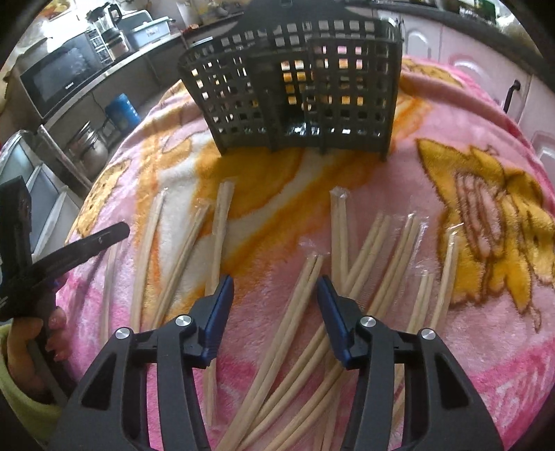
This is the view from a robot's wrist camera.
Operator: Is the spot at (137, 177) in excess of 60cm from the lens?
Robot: No
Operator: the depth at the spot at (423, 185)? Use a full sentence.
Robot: The camera sees the spot at (423, 185) at a depth of 15.0cm.
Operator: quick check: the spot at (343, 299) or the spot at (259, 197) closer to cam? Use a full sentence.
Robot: Depth-wise, of the spot at (343, 299) and the spot at (259, 197), the nearer is the spot at (343, 299).
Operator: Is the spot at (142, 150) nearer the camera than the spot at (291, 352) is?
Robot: No
